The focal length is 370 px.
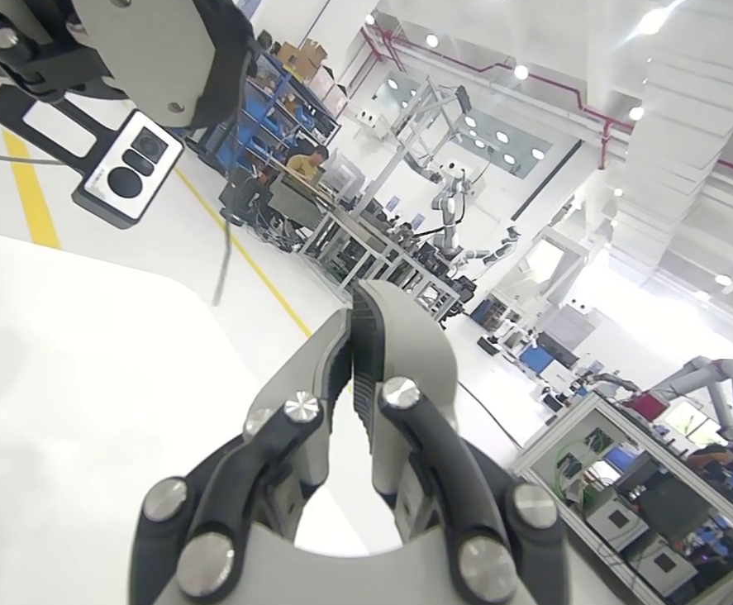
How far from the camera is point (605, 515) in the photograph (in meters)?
2.57

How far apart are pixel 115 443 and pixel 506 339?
7016 millimetres

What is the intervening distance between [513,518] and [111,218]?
253mm

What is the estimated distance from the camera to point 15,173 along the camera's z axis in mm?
1742

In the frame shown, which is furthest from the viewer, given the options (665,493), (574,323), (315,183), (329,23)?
(574,323)

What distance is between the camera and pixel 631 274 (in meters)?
6.49

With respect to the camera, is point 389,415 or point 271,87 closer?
point 389,415

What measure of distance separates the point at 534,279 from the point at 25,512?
721.8 cm

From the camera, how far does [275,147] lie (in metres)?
4.65

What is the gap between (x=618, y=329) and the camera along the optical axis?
20.755ft

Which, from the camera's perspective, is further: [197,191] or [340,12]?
[340,12]

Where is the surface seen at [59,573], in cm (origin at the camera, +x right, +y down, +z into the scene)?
(-17.5, 15.4, 20.0)

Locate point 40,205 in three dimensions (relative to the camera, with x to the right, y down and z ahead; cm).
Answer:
(-154.6, -45.7, 167.2)

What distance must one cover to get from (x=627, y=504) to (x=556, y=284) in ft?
14.91

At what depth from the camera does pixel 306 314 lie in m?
2.92

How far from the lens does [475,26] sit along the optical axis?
5948 mm

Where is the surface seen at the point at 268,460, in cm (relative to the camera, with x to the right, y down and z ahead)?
(-1.9, 3.1, 7.0)

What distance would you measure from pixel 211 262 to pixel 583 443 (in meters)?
2.98

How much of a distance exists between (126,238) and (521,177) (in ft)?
20.95

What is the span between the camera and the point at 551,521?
66mm

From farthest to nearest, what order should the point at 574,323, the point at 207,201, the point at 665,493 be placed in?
the point at 574,323
the point at 207,201
the point at 665,493

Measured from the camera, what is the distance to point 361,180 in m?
4.56

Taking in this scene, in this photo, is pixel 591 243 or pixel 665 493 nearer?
pixel 665 493
